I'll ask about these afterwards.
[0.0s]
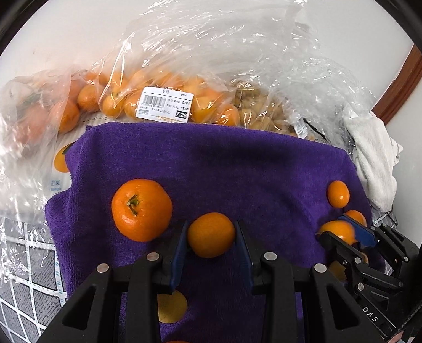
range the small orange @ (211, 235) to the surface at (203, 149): 0.07 m
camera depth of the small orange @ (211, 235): 0.10 m
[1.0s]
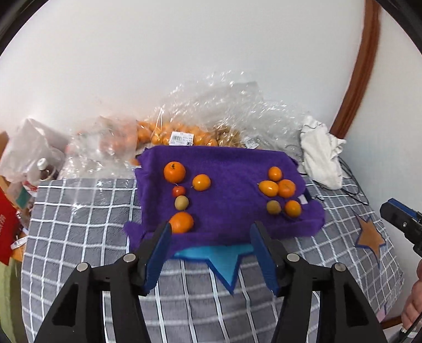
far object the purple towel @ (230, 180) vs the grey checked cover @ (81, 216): the purple towel
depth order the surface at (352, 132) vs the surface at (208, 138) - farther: the surface at (352, 132)
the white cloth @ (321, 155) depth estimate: 0.39 m
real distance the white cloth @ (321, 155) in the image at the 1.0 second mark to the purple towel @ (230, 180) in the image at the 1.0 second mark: 0.27 m
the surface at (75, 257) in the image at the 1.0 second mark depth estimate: 0.18 m
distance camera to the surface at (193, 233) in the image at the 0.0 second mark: 0.11 m
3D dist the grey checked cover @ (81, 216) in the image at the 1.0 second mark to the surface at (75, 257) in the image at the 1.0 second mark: 0.08 m
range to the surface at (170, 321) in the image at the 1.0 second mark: 0.15 m
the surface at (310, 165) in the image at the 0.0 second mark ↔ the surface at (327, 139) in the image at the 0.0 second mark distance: 0.07 m
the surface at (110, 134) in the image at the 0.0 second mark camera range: 0.12 m
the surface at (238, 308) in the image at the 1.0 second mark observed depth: 0.18 m
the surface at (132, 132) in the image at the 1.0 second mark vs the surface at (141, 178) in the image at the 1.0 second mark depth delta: 0.08 m
